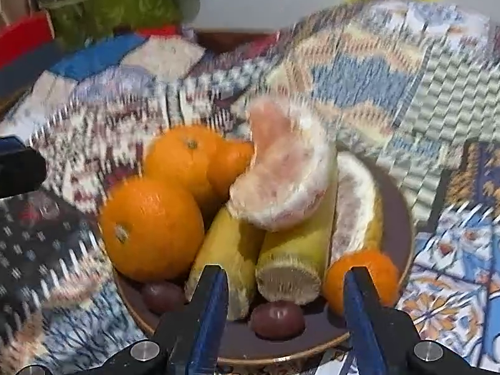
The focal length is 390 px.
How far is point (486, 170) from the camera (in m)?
0.289
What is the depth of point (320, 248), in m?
0.194
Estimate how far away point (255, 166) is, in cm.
20.6
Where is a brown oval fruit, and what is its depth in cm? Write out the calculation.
Location: (274, 319)
Endpoints: (250, 320), (304, 320)
Size in pixels = 304 - 250 = 54 px
True size ≈ 2.8 cm
Distance = focal length · true size / size in pixels = 390 · 2.8 / 54 = 20.2 cm
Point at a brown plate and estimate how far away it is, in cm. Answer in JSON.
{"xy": [243, 348], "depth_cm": 18.1}
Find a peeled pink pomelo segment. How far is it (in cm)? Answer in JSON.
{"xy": [285, 181], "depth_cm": 19.0}
